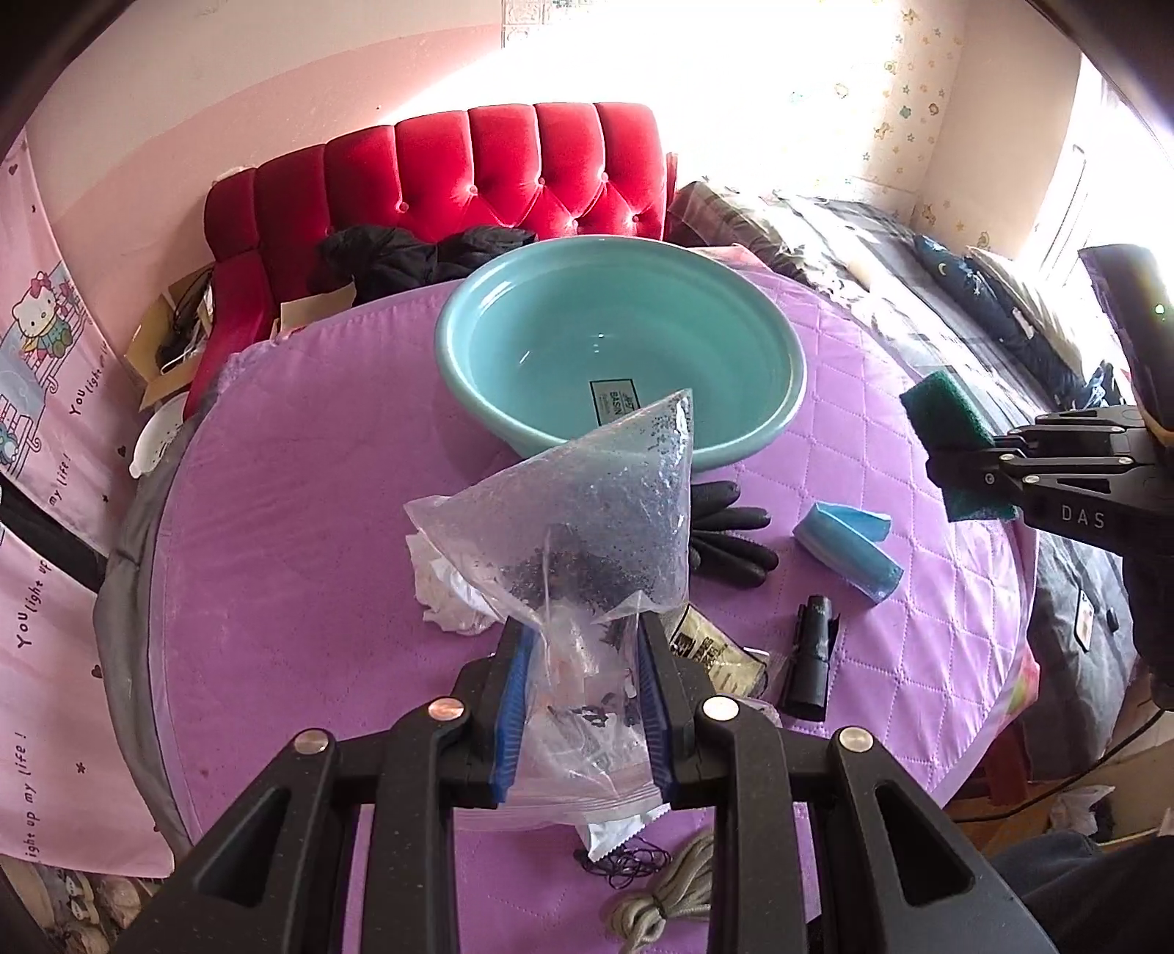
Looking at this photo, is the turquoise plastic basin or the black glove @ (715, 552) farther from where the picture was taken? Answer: the turquoise plastic basin
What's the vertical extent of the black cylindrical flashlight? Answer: ~4.0 cm
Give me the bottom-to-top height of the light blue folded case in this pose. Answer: ~5.7 cm
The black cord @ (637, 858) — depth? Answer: ~20.6 cm
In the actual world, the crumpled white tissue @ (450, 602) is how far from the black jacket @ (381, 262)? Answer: ~85.6 cm
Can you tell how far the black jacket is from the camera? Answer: ~78.5 cm
